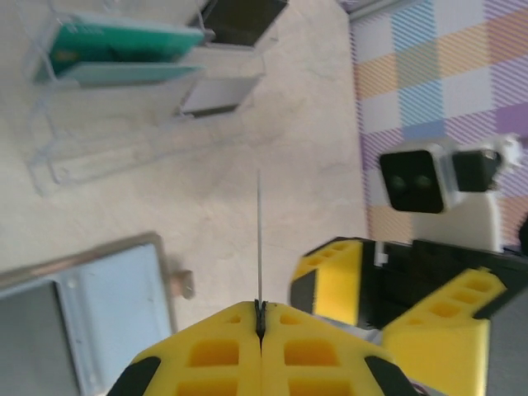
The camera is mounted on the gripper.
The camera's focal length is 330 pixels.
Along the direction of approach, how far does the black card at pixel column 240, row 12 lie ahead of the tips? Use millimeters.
211mm or so.
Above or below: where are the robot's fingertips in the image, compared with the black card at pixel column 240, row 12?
In the image, the robot's fingertips are below the black card at pixel column 240, row 12.
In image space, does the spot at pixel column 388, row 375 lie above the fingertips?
No.
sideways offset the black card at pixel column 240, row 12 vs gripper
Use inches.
It's 0.6in left.
